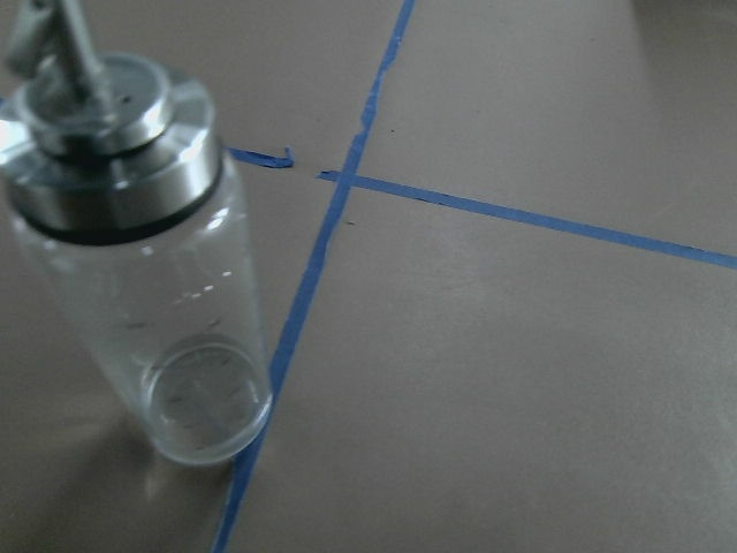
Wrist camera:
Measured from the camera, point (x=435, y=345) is 29.0 cm away.
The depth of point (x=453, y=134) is 39.4 cm.
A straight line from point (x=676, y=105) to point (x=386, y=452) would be 38.7 cm long.
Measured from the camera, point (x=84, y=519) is 22.6 cm away.
